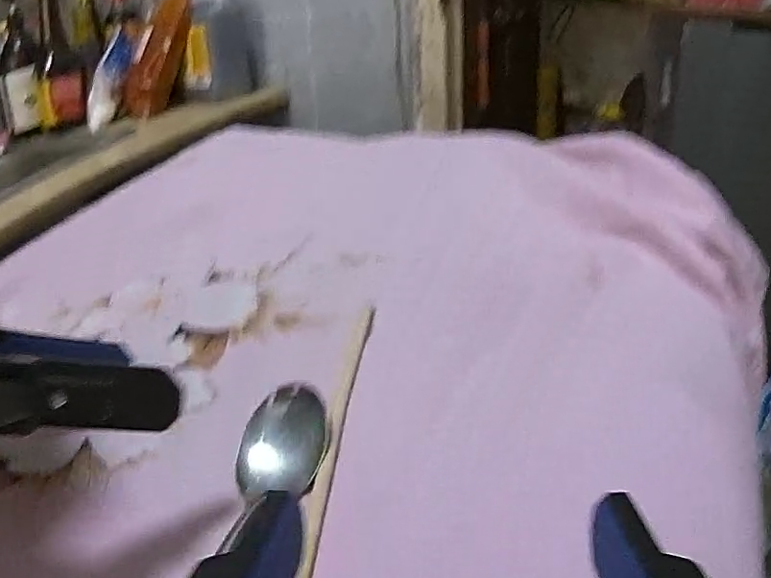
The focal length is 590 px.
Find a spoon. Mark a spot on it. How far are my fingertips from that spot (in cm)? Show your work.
Where the fingertips would meet: at (444, 511), depth ≈ 12.9 cm
Spoon: at (285, 442), depth ≈ 19.0 cm
Ahead = object depth - fingertip depth = 19.0 - 12.9 = 6.1 cm
Right of the fingertips ≈ -5.2 cm
Down from the fingertips ≈ -0.5 cm
Distance = sqrt(ahead^2 + right^2 + down^2) = sqrt(6.1^2 + (-5.2)^2 + (-0.5)^2) = 8.0 cm
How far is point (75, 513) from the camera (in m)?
0.176
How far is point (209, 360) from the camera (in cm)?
25.3
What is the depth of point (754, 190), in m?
1.011
